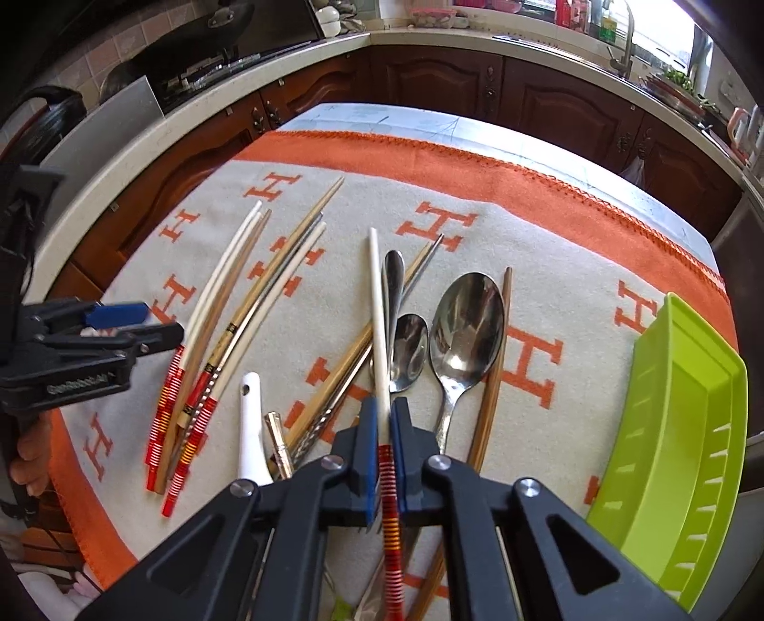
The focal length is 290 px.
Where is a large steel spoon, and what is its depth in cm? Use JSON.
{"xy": [468, 324], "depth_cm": 14.6}
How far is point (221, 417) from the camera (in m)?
0.15
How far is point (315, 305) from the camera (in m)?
0.18
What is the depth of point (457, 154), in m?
0.25
